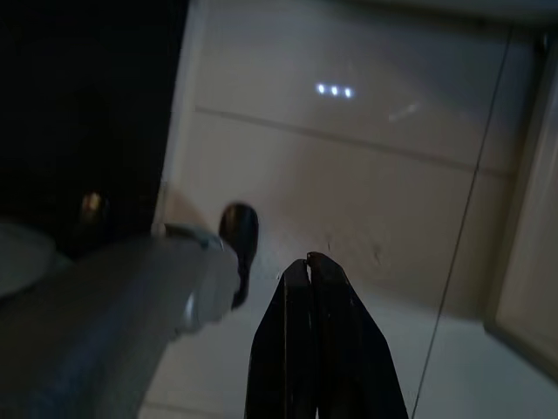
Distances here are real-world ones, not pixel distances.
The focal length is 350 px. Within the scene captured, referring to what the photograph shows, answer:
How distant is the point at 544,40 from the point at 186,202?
67.6cm

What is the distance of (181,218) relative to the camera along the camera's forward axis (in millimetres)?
645

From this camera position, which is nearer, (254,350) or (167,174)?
(254,350)

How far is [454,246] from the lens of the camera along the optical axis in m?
0.634

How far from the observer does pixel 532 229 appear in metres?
0.576

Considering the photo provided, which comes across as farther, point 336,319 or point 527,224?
point 527,224

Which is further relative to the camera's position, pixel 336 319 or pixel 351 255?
pixel 351 255

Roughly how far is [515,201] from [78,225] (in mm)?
770

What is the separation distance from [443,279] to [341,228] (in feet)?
0.681

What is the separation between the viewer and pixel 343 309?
7.6cm

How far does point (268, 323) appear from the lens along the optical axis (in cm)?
7.7

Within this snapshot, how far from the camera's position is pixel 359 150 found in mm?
633

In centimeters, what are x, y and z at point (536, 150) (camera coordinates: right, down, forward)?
(42.9, -9.2, 58.7)

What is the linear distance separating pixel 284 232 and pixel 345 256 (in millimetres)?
119

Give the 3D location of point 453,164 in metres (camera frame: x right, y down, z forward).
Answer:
(0.311, -0.073, 0.627)

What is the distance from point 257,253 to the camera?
64.9cm

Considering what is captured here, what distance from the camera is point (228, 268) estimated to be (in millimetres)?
373

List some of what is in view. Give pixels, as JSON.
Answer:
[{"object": "pale floor tiles", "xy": [366, 174]}]
